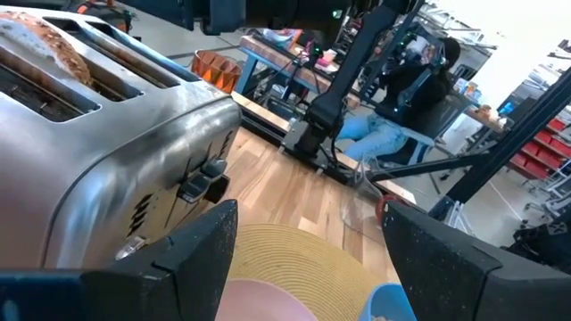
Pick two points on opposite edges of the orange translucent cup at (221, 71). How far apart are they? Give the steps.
Real size ≈ 8.4 cm
Edge pixels: (194, 58), (237, 79)
Size in pixels = √((237 - 194)² + (79 - 58)²) = 48 px
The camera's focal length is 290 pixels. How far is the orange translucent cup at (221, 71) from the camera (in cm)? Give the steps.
Distance from the camera = focal length · real size / size in pixels = 290 · 8.4 / 48 = 50.8 cm
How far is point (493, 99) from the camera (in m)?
4.383
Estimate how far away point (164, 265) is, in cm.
5.9
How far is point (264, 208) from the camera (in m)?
0.516
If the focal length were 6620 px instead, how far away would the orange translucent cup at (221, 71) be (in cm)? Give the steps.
Distance from the camera = focal length · real size / size in pixels = 6620 · 8.4 / 48 = 1158.5 cm
